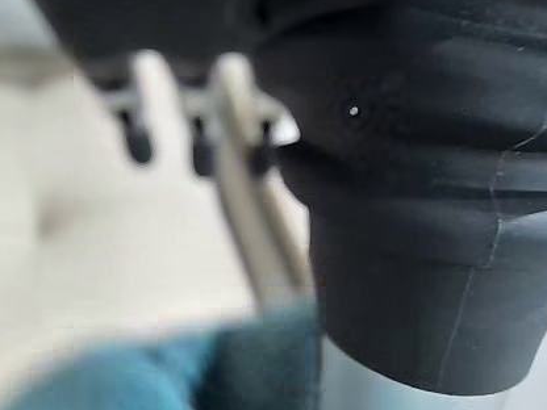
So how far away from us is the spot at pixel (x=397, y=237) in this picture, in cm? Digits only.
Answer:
7
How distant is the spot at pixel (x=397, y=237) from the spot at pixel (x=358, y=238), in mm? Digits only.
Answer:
7
